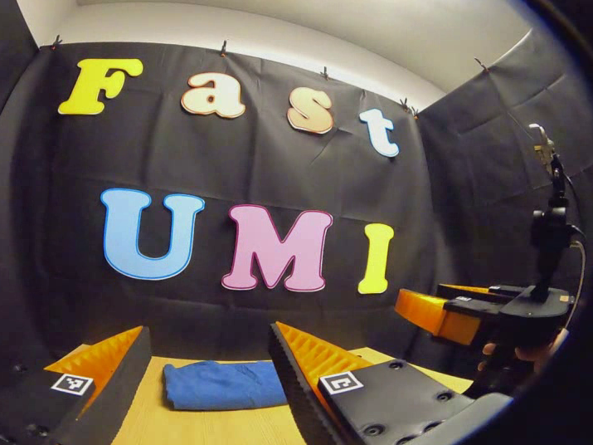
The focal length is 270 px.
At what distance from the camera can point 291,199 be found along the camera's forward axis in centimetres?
87.8

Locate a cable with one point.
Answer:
[583, 256]

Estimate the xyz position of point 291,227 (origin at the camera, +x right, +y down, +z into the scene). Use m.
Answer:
(-0.016, 0.020, 0.869)

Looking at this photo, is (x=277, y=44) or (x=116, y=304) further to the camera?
(x=277, y=44)

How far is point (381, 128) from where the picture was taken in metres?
1.07

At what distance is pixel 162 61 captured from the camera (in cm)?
75.7

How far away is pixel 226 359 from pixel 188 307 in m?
0.26

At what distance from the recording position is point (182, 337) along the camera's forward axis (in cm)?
72.8

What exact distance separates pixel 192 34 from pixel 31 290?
1.38m

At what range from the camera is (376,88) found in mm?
1113

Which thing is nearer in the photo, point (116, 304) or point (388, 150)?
point (116, 304)

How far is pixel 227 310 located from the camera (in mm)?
785

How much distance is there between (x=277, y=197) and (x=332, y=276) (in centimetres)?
37.3

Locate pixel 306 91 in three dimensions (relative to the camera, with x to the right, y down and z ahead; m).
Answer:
(0.078, -0.582, 0.952)

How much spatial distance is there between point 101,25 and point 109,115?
2.480 ft

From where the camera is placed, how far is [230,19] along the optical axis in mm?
914

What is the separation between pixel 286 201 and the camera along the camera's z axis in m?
0.87

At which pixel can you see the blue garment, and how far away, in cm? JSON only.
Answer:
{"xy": [221, 385], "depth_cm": 51.5}
